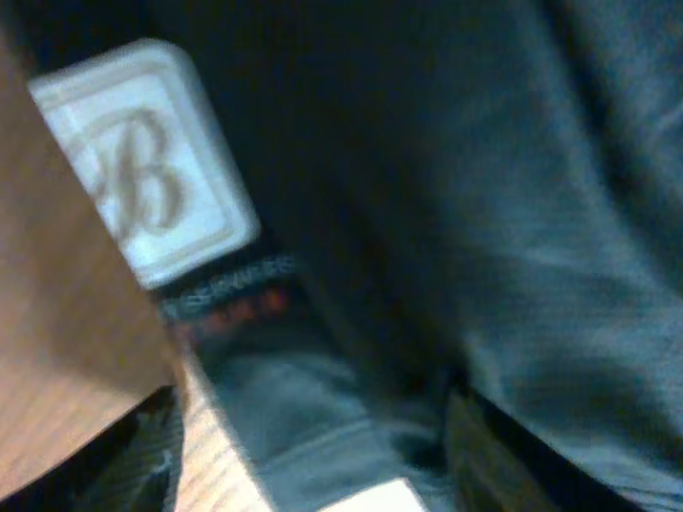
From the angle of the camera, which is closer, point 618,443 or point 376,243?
point 376,243

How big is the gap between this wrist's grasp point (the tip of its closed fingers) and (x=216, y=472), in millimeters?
29

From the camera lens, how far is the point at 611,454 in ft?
0.36

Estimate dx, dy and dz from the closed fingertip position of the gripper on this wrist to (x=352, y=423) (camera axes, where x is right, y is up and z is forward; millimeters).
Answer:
(8, -1, 4)

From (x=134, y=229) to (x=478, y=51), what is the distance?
0.07m

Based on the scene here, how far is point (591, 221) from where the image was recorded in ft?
0.30

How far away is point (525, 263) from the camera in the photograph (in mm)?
93

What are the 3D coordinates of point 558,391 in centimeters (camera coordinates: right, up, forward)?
(4.7, -3.0, 10.3)

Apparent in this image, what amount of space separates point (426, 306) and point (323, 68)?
4.8cm

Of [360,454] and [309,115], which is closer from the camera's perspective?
[309,115]

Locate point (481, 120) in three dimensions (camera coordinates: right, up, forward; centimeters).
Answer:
(2.4, 2.4, 8.2)

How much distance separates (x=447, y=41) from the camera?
76mm

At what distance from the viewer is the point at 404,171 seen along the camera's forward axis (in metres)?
0.08

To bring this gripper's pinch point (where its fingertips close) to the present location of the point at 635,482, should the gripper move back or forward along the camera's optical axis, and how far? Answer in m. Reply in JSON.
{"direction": "forward", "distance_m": 0.019}

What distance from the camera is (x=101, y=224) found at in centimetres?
8.2

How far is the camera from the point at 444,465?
0.342ft

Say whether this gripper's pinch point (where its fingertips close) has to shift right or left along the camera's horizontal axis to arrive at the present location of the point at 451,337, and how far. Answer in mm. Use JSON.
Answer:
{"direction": "right", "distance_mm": 28}

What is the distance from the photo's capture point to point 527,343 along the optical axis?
0.10 m

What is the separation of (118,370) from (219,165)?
0.163 ft

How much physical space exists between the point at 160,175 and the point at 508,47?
63mm

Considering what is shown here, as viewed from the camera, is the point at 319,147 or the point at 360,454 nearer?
the point at 319,147

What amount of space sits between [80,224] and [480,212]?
0.243 ft

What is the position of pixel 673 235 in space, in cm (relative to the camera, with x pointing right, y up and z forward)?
(6.6, 0.4, 9.5)

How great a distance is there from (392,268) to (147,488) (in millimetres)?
58

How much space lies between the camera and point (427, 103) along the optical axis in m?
0.08
